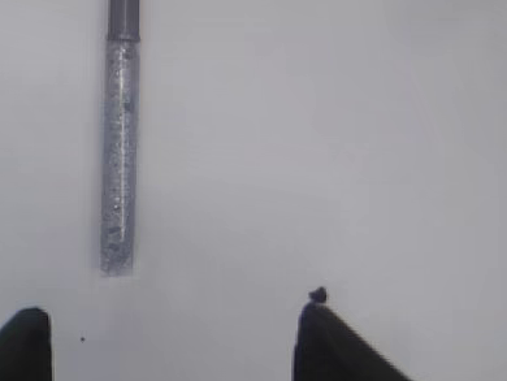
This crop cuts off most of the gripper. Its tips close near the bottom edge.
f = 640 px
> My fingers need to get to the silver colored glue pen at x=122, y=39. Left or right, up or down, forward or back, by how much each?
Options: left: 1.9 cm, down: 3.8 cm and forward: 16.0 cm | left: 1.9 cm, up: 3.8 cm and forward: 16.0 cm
left: 1.9 cm, up: 3.8 cm and forward: 16.0 cm
